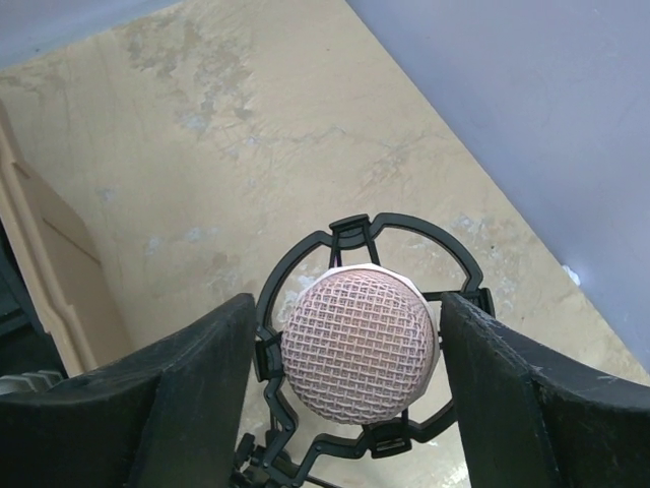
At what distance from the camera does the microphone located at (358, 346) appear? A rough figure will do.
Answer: I'd say 13 cm.
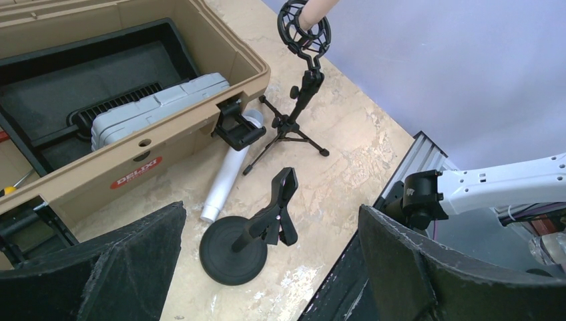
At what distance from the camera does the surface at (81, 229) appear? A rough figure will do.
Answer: I'd say 40 cm.
